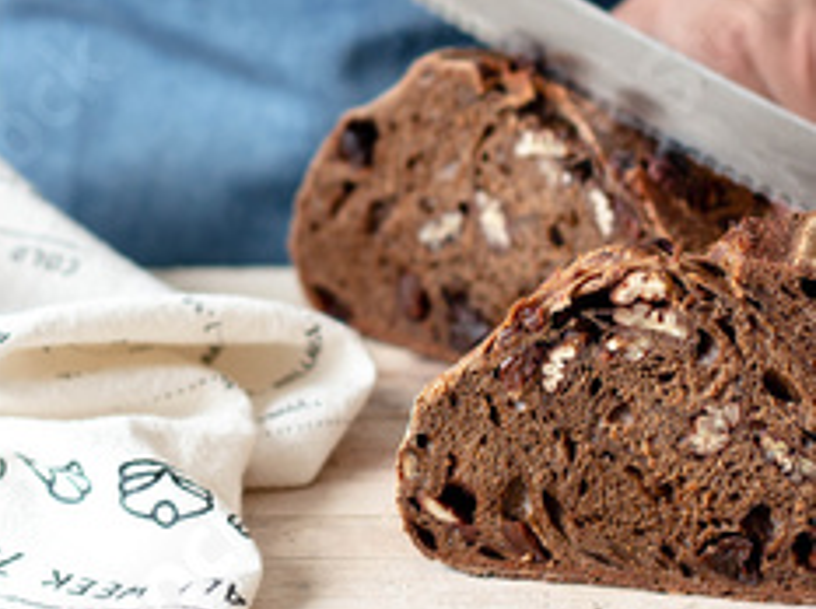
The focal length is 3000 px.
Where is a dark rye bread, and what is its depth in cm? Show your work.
Pixel: (481, 201)
Endpoints: (292, 236), (758, 197)
Span in the image = √((758 - 292)² + (236 - 197)²) = 468 px
Real span ≈ 12.5 cm
Distance = focal length × real span / span in the image = 3000 × 12.5 / 468 = 80.1 cm
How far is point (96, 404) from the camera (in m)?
0.73
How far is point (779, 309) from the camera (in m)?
0.68
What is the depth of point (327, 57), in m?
0.91
